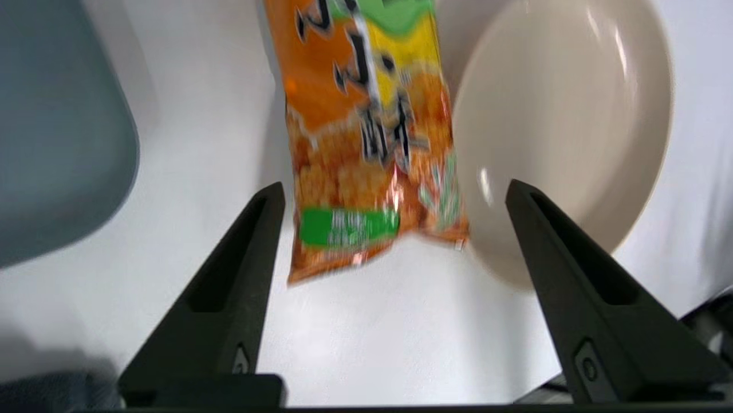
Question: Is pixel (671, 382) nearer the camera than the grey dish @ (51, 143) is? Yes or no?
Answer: Yes.

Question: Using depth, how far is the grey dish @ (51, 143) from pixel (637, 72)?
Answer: 37.9 centimeters.

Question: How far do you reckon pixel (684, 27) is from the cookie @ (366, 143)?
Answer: 35.2 centimeters.

